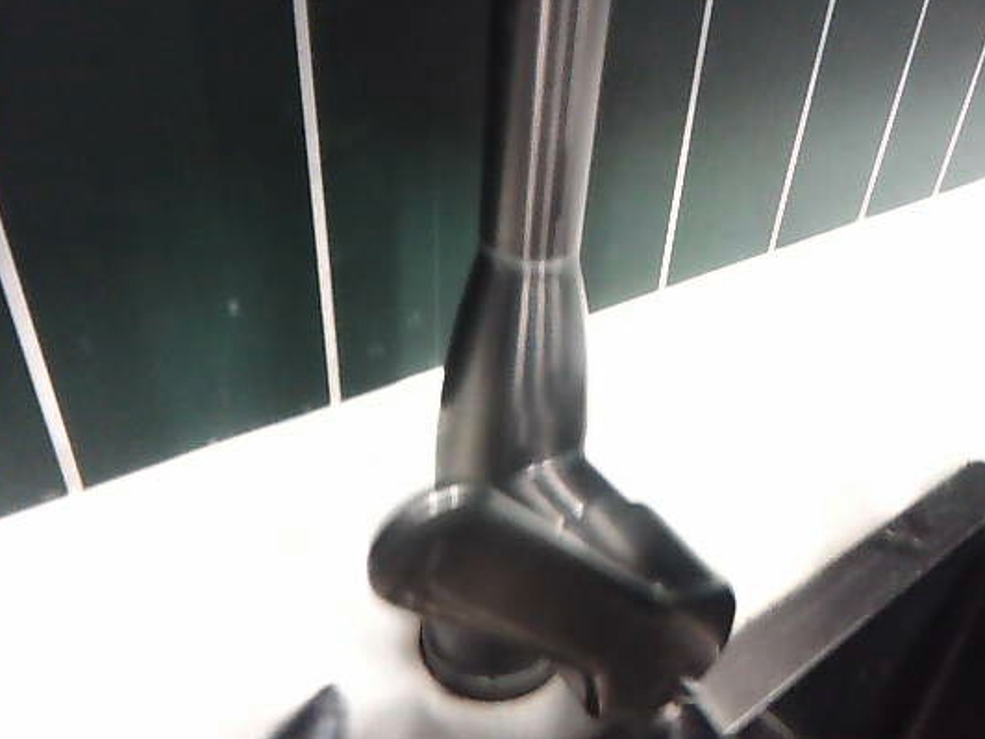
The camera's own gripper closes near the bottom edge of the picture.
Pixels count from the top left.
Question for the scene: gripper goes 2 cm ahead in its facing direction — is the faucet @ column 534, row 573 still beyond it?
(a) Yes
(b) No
a

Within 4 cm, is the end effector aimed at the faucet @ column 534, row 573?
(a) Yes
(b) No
a

